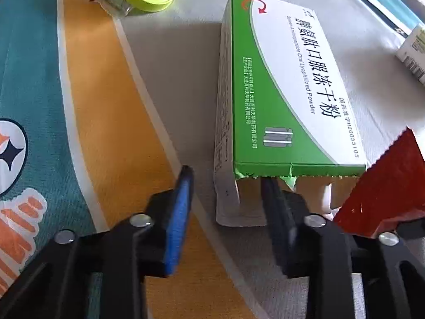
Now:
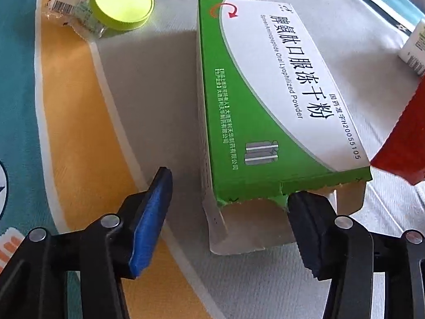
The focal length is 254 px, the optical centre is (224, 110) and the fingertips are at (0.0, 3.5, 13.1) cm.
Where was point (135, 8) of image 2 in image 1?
out of view
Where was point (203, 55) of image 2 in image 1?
[233, 43]
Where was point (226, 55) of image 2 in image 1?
[254, 47]
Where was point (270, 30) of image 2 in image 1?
[294, 31]
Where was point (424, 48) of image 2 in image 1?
[419, 49]
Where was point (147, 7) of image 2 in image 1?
out of view
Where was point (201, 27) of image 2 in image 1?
[233, 17]
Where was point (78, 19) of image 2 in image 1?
out of view
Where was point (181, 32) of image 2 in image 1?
[203, 19]
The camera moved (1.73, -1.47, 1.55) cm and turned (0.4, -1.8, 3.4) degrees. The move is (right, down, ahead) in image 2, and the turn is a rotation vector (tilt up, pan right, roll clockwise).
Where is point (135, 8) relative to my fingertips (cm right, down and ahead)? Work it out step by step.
Same point in image 1: out of view, so can't triangulate
Estimated depth ~ 18.6 cm
Right of the camera ~ -7.3 cm
Down from the camera ~ -8.3 cm
From the fingertips = (right, down, depth) - fingertips = (-7.3, -8.3, 18.6) - (0.0, 3.5, 13.1) = (-7.3, -11.8, 5.5) cm
Between the fingers? no
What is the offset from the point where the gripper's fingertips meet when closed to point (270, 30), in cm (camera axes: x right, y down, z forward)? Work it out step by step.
Same point in image 1: (294, 31)
Lens distortion: too large to triangulate
Estimated depth ~ 15.4 cm
Right of the camera ~ 2.9 cm
Down from the camera ~ -5.1 cm
From the fingertips = (right, down, depth) - fingertips = (2.9, -5.1, 15.4) - (0.0, 3.5, 13.1) = (2.9, -8.6, 2.3) cm
Between the fingers? no
